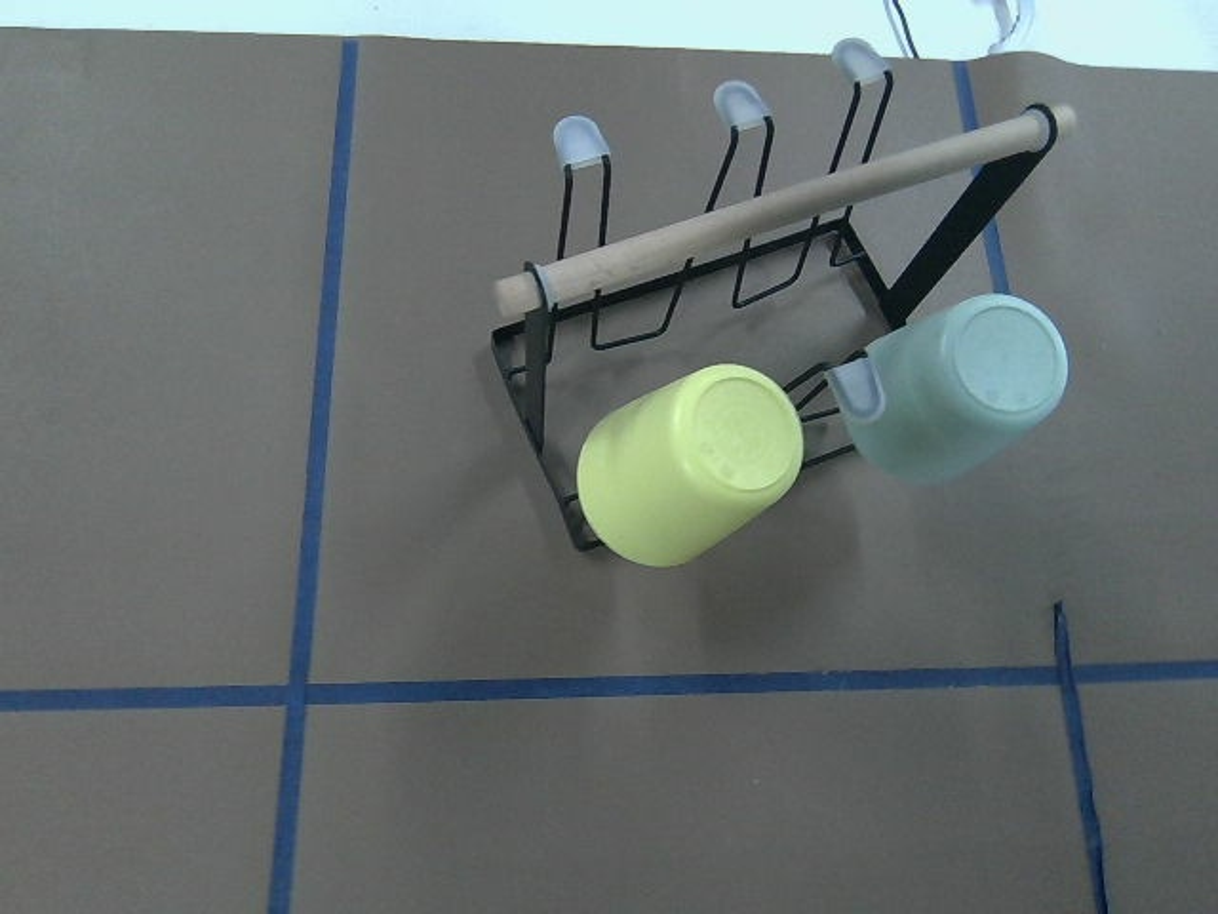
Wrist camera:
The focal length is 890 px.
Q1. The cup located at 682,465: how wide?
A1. About 6 centimeters.

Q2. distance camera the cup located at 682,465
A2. About 32 centimeters.

